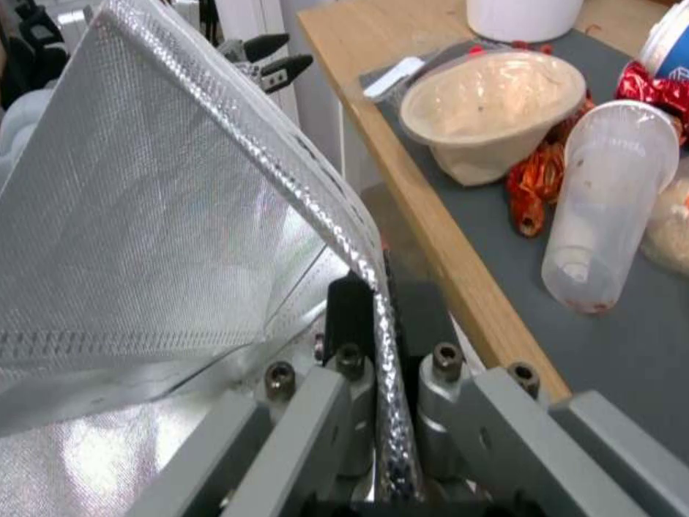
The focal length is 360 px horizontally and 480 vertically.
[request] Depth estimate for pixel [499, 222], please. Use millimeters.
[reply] approximately 372 mm
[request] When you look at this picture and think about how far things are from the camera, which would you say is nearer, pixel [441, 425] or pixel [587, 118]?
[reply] pixel [441, 425]
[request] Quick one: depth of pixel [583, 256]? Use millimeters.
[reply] approximately 268 mm
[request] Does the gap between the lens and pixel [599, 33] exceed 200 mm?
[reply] yes
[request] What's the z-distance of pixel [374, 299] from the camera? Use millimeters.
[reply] approximately 108 mm
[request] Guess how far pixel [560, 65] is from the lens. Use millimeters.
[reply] approximately 414 mm
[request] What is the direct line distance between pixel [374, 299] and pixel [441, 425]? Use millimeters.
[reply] approximately 33 mm
